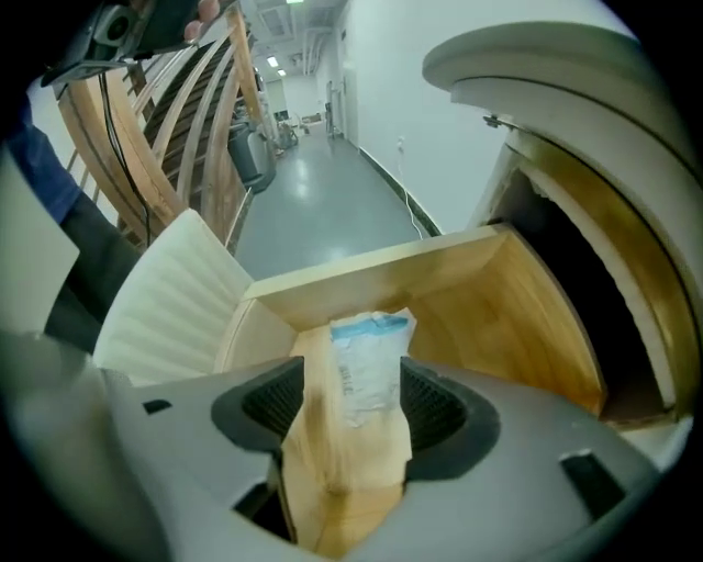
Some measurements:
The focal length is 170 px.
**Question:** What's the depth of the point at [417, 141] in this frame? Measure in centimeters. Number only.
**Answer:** 83.7

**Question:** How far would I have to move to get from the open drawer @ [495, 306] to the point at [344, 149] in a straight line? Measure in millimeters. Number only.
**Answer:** 2785

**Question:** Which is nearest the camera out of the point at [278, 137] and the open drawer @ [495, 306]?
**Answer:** open drawer @ [495, 306]

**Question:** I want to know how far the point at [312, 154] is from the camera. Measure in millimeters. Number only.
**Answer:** 2094

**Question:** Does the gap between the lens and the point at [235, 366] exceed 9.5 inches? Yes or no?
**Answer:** No

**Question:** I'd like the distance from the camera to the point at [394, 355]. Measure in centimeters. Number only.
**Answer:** 15.6

